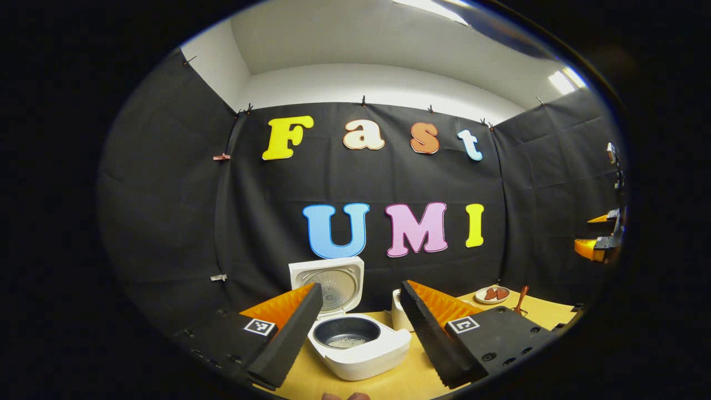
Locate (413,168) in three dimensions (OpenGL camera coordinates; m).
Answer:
(0.320, 0.219, -0.939)

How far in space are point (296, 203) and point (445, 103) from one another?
4.777 ft

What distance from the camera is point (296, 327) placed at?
78 mm

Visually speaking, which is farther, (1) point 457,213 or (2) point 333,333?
(1) point 457,213

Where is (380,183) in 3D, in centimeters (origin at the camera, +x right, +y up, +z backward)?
(12.9, 11.7, -92.1)

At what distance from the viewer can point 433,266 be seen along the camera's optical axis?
0.863 metres

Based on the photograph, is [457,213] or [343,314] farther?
[457,213]

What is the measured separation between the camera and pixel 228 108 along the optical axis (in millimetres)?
769

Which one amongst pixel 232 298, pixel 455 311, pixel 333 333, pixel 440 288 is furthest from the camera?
pixel 440 288

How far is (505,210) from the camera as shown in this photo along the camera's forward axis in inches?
37.76

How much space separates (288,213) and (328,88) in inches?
39.74

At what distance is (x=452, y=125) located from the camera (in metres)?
1.016

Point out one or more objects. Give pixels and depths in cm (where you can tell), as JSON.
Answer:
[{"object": "white toaster", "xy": [396, 311], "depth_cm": 55.1}, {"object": "wooden table", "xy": [400, 383]}, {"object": "small plate", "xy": [492, 294]}, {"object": "little white rice", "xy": [346, 343]}, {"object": "wooden spoon", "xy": [522, 295]}]

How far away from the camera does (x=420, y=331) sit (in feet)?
0.260

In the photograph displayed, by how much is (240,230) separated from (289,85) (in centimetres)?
119.2

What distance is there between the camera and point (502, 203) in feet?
3.181

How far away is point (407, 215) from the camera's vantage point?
2.946 ft

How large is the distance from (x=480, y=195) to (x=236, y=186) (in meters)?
1.477
